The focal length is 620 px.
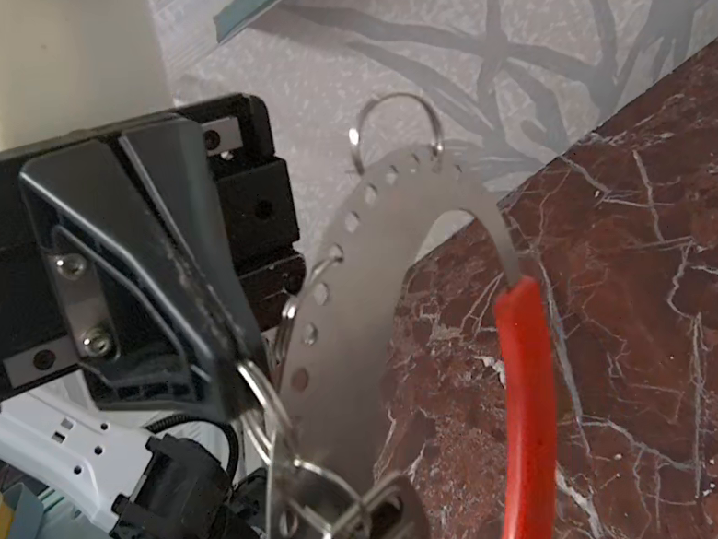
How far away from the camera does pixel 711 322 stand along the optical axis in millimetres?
474

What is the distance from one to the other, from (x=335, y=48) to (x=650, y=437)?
1.592ft

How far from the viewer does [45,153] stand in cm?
15.0

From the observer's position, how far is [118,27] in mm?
157

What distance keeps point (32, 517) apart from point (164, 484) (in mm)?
442

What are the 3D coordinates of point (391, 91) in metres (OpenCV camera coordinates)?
(0.037, -0.198, 0.730)

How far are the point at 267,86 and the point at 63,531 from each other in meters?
0.57

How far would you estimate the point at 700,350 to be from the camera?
1.525 ft

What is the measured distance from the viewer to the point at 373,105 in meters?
0.72

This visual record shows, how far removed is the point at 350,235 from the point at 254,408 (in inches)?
1.40

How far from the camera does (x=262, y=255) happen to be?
20.0 cm

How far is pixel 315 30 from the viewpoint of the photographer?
26.95 inches

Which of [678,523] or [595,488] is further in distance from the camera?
[595,488]

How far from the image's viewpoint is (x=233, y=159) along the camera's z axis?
0.20 metres

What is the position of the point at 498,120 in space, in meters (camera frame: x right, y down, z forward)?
(0.173, -0.176, 0.779)

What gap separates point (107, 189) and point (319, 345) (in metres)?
0.06

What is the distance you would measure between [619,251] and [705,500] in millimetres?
232

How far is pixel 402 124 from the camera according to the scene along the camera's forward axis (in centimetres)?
75.3

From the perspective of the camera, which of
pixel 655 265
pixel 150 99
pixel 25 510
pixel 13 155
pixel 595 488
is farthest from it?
pixel 25 510

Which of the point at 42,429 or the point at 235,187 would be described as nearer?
the point at 235,187

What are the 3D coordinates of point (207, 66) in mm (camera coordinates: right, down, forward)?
(-170, -211, 676)

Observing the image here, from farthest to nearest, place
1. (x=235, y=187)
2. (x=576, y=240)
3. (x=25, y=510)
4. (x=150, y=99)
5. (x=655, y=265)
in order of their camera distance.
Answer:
(x=25, y=510), (x=576, y=240), (x=655, y=265), (x=235, y=187), (x=150, y=99)

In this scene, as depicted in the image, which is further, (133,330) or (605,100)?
(605,100)
